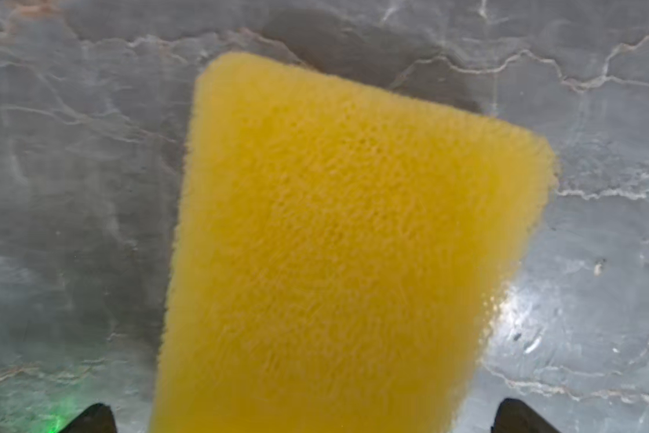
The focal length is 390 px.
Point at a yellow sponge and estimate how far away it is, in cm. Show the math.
Pixel: (365, 200)
Edge pixels: (169, 285), (474, 365)
Size in pixels = sqrt((474 - 169)^2 + (365 - 285)^2) = 315 px
Actual size: about 7.1 cm
Depth = focal length * actual size / size in pixels = 390 * 7.1 / 315 = 8.8 cm
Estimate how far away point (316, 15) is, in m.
0.091
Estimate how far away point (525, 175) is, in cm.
7.7
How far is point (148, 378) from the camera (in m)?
0.119
